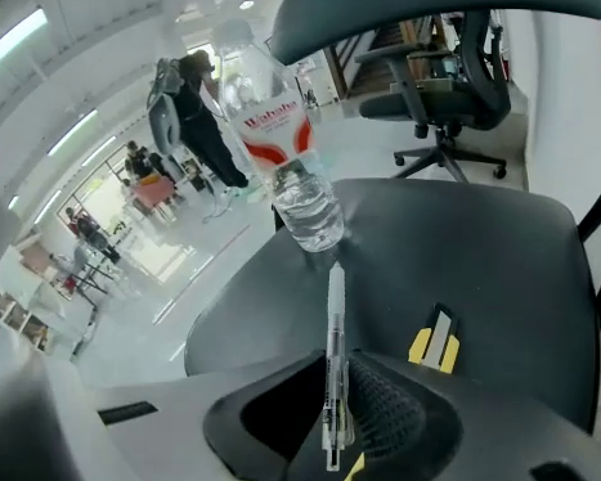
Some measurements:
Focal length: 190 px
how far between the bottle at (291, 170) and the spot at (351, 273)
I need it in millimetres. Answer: They're about 106 millimetres apart.
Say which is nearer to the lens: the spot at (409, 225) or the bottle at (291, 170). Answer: The bottle at (291, 170).
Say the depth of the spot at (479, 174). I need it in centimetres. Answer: Close to 70.9 centimetres.
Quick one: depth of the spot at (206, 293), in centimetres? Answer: About 110.1 centimetres from the camera.
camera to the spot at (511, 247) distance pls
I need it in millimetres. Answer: Its depth is about 114 millimetres.
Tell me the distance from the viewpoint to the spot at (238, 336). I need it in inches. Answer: Estimated at 6.9 inches.
